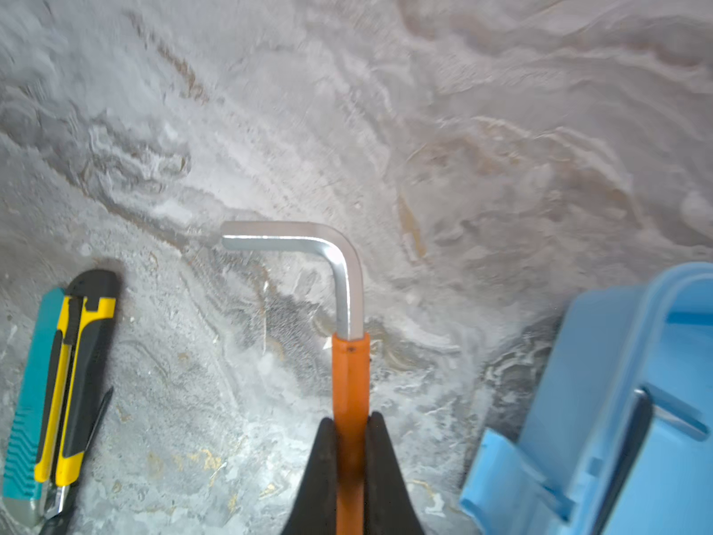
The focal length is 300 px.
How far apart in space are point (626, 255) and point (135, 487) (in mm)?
376

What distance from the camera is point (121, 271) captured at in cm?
23.3

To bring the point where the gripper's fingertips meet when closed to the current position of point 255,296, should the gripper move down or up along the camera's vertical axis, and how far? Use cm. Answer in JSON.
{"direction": "up", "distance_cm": 2.8}

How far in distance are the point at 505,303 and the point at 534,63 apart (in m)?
0.166

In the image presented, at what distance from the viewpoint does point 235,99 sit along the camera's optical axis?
23.9 cm

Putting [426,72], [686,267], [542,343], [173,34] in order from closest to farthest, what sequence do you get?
[686,267]
[542,343]
[426,72]
[173,34]

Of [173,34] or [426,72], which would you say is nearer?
[426,72]

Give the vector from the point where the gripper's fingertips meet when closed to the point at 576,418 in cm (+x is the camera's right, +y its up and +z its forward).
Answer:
(11.0, -1.8, 5.3)

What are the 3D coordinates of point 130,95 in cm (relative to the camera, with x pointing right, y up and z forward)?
(-19.8, 14.1, 24.8)

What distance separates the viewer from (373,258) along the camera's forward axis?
0.218 meters

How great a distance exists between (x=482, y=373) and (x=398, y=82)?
0.208 m

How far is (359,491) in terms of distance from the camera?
83 mm

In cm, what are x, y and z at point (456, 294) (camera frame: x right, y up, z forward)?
(6.8, -1.7, 21.1)

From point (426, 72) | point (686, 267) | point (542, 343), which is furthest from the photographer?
point (426, 72)

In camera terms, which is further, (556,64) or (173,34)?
(173,34)

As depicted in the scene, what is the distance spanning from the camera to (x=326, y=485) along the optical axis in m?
0.066

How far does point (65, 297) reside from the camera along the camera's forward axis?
218 millimetres

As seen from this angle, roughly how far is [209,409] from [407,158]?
0.745 ft

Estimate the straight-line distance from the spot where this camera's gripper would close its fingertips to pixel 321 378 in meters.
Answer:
0.122

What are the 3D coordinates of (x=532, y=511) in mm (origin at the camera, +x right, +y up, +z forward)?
(81, -105, 144)

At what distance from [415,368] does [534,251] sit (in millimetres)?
111

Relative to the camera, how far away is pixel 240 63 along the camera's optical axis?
0.242 m

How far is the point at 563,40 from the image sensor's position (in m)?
0.222

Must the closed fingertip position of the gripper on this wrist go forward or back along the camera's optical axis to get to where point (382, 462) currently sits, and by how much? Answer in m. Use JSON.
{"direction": "back", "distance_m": 0.022}

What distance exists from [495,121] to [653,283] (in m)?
0.139

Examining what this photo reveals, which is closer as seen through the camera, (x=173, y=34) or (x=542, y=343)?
(x=542, y=343)

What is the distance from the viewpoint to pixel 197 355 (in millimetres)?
221
